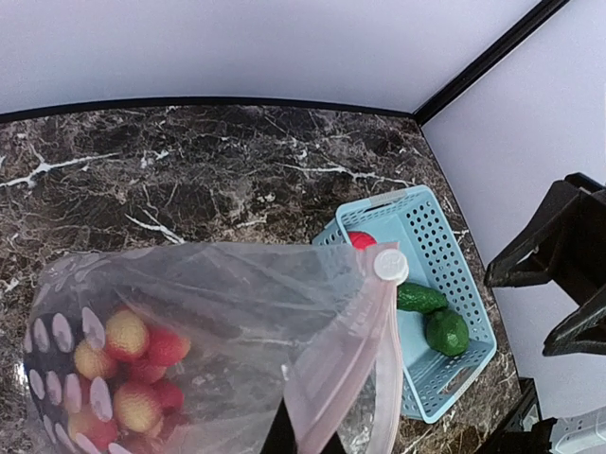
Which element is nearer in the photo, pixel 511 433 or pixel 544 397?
pixel 511 433

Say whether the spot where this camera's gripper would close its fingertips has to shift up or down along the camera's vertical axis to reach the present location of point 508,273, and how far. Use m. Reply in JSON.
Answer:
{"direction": "up", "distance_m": 0.029}

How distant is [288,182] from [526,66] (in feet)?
1.935

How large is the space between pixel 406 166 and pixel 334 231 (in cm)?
32.5

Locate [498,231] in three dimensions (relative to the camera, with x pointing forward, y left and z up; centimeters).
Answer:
(65.4, -47.4, -0.6)

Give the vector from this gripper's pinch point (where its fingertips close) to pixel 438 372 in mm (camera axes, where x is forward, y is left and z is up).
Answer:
(338, -218, -166)

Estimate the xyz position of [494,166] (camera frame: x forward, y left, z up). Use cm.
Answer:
(63.9, -45.8, 14.1)

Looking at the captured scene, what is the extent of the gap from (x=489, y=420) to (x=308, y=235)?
0.505 meters

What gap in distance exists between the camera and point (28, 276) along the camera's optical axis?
0.268m

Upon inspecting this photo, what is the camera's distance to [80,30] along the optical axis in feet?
0.923

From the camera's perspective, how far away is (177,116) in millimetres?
430

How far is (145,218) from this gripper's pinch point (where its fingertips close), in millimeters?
326

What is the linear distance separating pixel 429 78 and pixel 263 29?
0.420 meters

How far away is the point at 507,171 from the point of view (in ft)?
2.009

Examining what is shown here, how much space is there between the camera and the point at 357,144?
0.580 m

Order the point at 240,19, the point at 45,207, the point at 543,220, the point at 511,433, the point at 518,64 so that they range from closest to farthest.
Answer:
the point at 543,220, the point at 45,207, the point at 240,19, the point at 511,433, the point at 518,64

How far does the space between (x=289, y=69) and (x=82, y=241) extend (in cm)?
40.6

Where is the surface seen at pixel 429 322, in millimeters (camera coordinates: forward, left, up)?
(461, -209, -145)

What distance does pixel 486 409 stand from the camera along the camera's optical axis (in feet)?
1.569

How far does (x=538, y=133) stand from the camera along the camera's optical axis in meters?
0.535

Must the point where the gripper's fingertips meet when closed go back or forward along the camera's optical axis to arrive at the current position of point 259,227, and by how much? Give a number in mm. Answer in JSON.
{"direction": "forward", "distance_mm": 329}

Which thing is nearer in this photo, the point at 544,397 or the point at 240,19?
the point at 240,19

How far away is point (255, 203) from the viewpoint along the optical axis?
1.420 ft

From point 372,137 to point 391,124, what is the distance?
9.4 centimetres

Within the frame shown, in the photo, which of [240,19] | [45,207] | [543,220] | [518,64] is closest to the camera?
[543,220]

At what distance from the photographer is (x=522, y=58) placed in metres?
0.523
